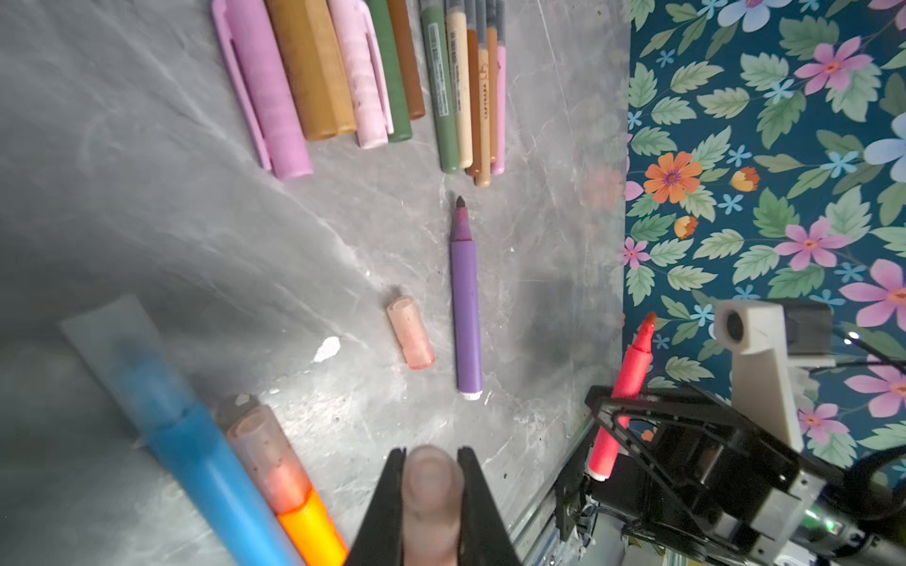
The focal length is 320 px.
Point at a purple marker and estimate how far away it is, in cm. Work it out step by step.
Location: (464, 262)
Edges: (460, 196), (471, 399)
Size in pixels = √((471 − 460)² + (399 − 196)²) = 203 px
Real size ≈ 12.3 cm
Depth = focal length × real size ÷ size in pixels = 320 × 12.3 ÷ 203 = 19.4 cm
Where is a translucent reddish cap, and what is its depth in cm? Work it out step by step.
Location: (256, 437)
Edges: (244, 415), (295, 508)
Size in pixels = √((295 − 244)² + (508 − 415)²) = 106 px
Real size ≈ 3.9 cm
Depth = focal length × real size ÷ size in pixels = 320 × 3.9 ÷ 106 = 11.8 cm
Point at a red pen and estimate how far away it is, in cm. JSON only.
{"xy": [633, 370], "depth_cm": 22.3}
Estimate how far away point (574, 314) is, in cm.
39.6
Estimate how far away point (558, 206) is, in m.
0.341
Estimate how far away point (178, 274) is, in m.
0.101
